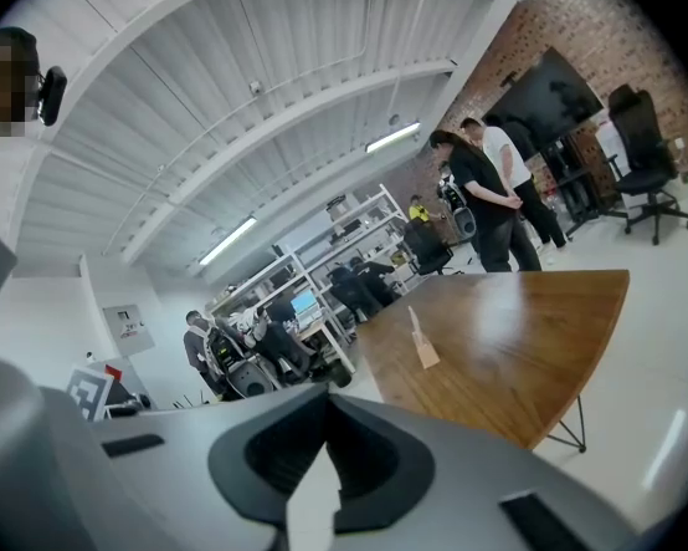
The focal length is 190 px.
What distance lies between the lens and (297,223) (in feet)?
12.761

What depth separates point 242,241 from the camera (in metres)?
3.550

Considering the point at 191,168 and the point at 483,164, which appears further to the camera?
the point at 191,168

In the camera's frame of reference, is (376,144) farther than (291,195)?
No

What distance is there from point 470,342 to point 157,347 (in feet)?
9.288

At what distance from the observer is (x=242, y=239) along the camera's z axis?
11.647 feet

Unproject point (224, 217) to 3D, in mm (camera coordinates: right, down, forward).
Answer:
(-1996, -1016, 2748)

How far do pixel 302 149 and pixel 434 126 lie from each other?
111.24 inches

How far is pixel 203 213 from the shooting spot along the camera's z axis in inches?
90.68

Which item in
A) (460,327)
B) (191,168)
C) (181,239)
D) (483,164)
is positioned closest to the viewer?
(460,327)

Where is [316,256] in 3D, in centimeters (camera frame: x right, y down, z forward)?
(-65.3, -44.3, 436.5)

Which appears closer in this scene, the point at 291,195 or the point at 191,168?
the point at 191,168

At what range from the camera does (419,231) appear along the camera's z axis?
2.809 metres

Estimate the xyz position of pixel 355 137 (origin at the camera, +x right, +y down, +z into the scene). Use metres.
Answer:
(0.248, -2.484, 3.003)

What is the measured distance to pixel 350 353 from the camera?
8.667ft

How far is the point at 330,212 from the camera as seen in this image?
10.682 ft

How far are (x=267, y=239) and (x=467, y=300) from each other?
12.105 ft

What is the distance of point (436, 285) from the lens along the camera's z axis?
3.135ft

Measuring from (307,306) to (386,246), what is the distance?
1677 millimetres

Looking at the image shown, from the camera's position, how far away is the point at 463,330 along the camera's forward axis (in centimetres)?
49.2

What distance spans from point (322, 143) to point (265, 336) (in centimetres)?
292.2

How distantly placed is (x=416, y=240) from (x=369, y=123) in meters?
2.197

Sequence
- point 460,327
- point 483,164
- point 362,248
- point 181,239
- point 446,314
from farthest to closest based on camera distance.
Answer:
1. point 362,248
2. point 181,239
3. point 483,164
4. point 446,314
5. point 460,327
